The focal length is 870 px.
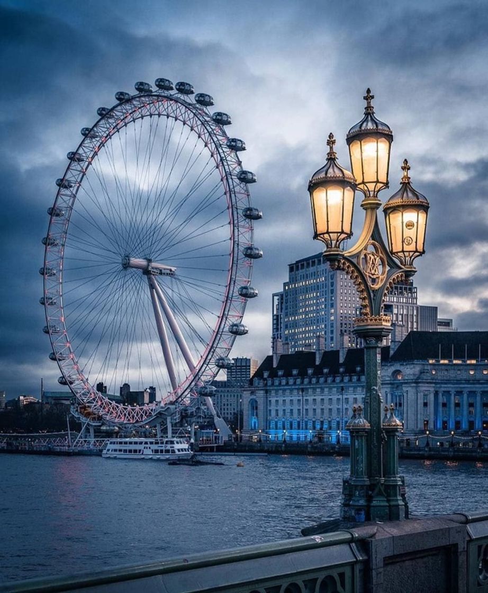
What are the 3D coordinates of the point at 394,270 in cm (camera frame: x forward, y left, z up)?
(1195, -207, 35)

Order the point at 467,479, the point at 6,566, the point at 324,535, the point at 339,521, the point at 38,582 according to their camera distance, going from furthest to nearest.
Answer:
1. the point at 467,479
2. the point at 6,566
3. the point at 339,521
4. the point at 324,535
5. the point at 38,582

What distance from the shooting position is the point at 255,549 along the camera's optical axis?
21.1 ft

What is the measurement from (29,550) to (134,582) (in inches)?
1277

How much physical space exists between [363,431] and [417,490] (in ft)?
163

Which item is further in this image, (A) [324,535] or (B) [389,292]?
(B) [389,292]

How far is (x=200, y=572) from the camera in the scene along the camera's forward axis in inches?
239

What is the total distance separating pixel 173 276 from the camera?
74.8 m

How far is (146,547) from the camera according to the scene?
3544 centimetres

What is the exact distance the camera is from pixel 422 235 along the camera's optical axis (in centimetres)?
1212

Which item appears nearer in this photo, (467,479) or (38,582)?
(38,582)

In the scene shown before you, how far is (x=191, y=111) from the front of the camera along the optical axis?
72.6 m

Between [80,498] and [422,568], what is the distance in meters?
52.3

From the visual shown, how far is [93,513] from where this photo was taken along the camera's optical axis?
161 feet

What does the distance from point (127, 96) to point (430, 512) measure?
46.4m

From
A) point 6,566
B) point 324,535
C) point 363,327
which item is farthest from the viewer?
point 6,566

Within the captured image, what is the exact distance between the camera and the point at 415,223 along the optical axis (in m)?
12.1

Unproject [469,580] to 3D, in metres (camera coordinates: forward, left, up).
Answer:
(8.52, -2.21, -2.78)

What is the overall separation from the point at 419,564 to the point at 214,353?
229 ft

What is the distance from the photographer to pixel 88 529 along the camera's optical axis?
138 ft

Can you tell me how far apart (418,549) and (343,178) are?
5005 millimetres

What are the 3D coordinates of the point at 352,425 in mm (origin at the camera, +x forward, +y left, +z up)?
(11258, -1409, -1669)

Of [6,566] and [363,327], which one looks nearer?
[363,327]
